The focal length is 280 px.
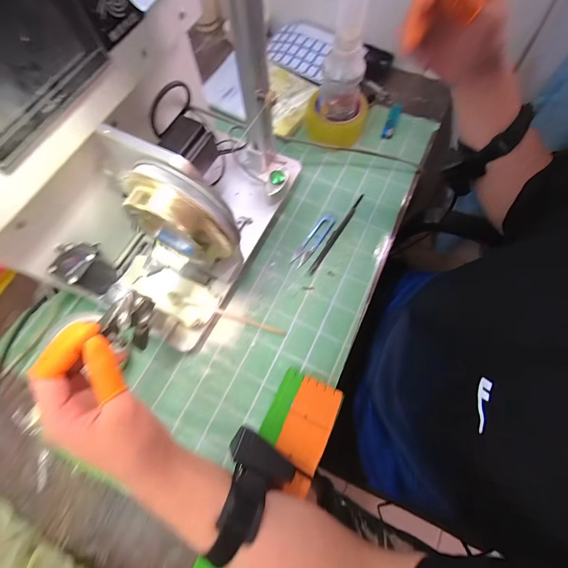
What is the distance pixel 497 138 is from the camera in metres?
0.346

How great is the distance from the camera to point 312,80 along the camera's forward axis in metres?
0.527

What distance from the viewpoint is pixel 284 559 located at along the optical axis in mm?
233

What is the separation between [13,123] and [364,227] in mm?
405

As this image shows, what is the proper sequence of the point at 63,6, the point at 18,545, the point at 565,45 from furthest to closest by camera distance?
1. the point at 565,45
2. the point at 18,545
3. the point at 63,6

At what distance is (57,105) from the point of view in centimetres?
23.3

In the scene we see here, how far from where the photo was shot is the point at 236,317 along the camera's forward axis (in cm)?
39.4

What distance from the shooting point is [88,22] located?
227 mm

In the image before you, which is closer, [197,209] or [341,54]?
[197,209]

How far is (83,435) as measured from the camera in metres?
0.215

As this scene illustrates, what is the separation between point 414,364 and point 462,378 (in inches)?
2.21

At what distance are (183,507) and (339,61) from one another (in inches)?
21.28

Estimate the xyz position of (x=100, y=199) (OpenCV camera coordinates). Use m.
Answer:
(-0.224, -0.103, 0.339)

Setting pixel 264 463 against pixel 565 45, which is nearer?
pixel 264 463

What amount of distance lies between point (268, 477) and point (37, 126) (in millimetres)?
373

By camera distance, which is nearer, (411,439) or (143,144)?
(143,144)

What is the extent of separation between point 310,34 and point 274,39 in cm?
7.5

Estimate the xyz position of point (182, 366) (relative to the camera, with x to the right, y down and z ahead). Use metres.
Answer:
(-0.137, 0.111, 0.376)

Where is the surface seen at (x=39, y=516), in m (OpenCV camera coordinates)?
(-0.286, 0.273, 0.326)

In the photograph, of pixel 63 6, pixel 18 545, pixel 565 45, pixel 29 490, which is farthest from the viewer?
pixel 565 45

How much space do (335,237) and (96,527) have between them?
477 millimetres

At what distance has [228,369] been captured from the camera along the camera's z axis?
1.235ft

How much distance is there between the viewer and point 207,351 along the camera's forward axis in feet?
1.257
